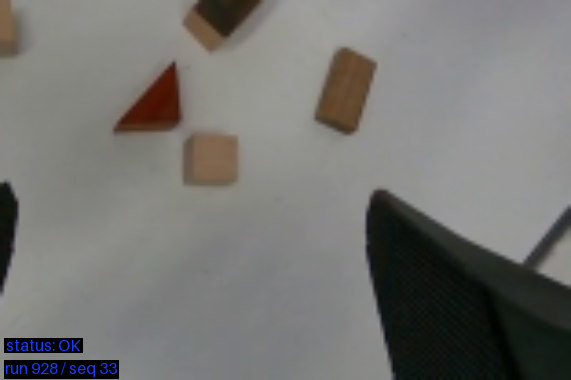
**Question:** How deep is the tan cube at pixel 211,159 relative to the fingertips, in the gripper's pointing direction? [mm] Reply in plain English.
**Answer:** 163mm from the fingertips.

